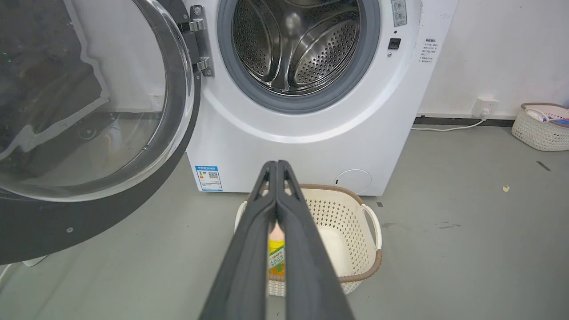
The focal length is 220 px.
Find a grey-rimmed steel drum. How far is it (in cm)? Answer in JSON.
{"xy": [295, 44], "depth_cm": 79.2}
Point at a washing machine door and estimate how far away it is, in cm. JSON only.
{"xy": [66, 226], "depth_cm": 29.2}
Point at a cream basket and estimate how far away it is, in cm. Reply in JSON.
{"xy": [369, 213], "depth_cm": 48.5}
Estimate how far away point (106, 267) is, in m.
0.552
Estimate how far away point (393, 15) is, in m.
0.420
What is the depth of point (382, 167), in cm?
63.2
